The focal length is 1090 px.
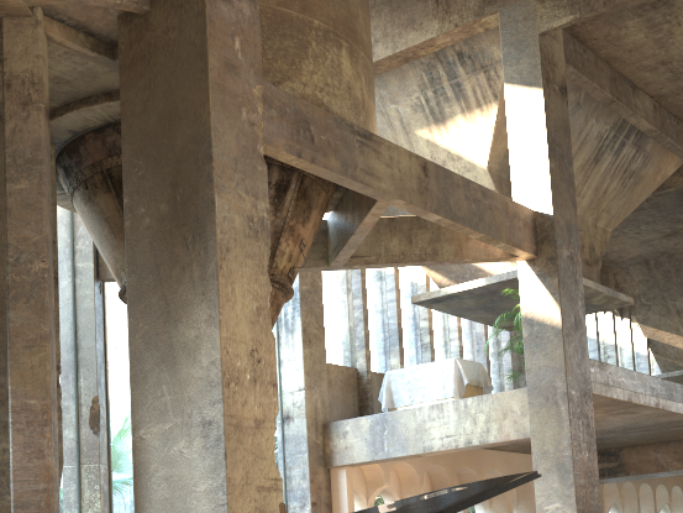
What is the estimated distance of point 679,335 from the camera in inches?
1072

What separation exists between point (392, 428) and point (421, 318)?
163 inches

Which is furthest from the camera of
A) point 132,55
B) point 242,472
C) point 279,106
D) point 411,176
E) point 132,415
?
point 411,176

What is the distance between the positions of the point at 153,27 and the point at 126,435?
4393cm

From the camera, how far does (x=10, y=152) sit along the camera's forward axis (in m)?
9.46

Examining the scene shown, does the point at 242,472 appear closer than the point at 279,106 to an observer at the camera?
Yes

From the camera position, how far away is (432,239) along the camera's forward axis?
48.8ft

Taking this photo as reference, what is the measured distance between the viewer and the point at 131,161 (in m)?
9.61

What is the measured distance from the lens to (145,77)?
969cm

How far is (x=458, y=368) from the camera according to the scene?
54.3 ft

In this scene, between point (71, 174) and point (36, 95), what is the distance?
292cm

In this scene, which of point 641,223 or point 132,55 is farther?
point 641,223

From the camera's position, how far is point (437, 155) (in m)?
17.9

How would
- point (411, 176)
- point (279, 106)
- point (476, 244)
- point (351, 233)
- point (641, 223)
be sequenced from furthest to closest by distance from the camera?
point (641, 223) → point (476, 244) → point (351, 233) → point (411, 176) → point (279, 106)

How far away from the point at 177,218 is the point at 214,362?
130cm

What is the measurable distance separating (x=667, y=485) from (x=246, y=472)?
20551 mm

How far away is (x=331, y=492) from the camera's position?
16956 mm

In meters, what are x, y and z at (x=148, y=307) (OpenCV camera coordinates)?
(-1.58, 0.43, 9.14)

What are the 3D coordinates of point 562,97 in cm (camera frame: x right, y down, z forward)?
(312, -221, 1576)

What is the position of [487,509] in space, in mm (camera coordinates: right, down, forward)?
(2829, 4883, 20600)

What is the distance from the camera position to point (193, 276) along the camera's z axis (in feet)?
29.1

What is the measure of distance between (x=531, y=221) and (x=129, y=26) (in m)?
6.74

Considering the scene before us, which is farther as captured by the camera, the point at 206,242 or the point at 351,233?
the point at 351,233
